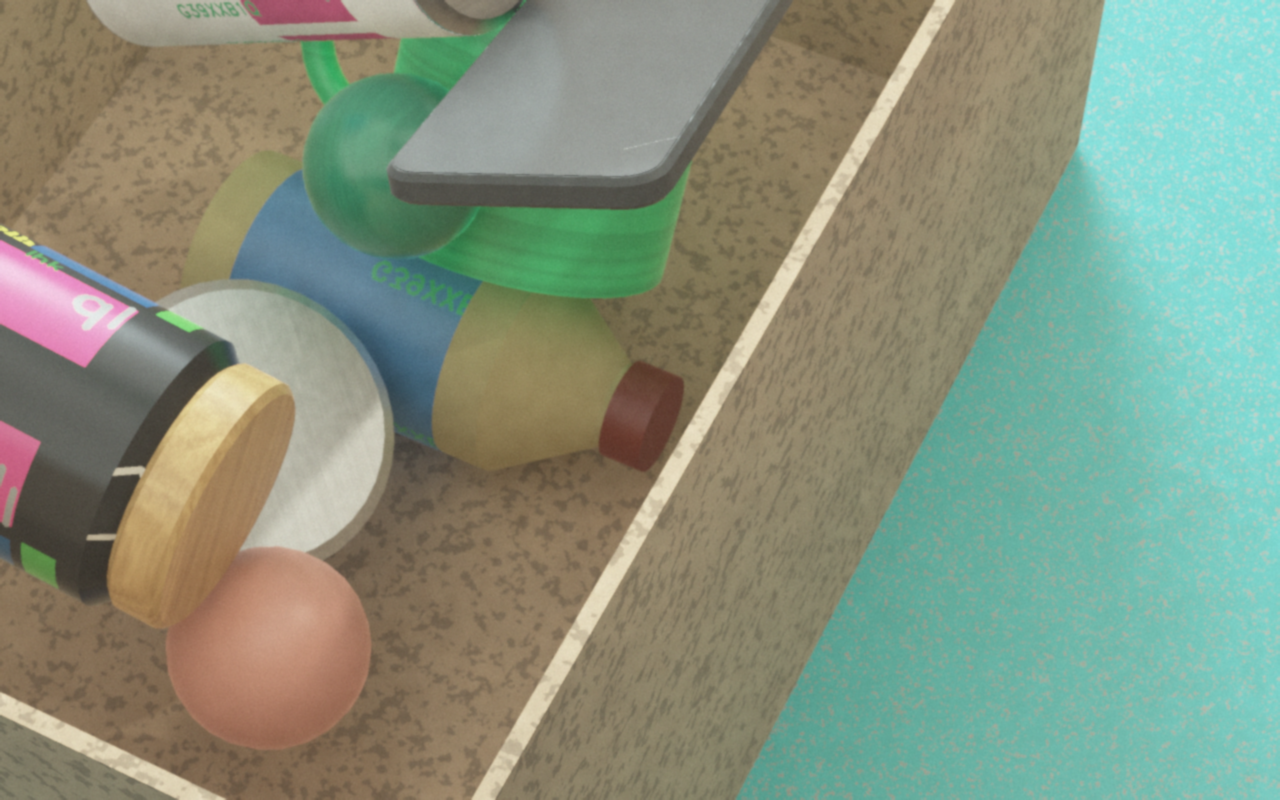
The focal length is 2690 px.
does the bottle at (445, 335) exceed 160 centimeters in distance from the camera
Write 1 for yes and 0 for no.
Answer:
0
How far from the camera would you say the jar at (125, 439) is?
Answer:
63.7 centimeters
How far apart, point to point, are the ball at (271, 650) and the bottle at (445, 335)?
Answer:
12.3 centimeters
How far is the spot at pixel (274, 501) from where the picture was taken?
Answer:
73.5 centimeters
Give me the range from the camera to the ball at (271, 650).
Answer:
68.6 centimeters
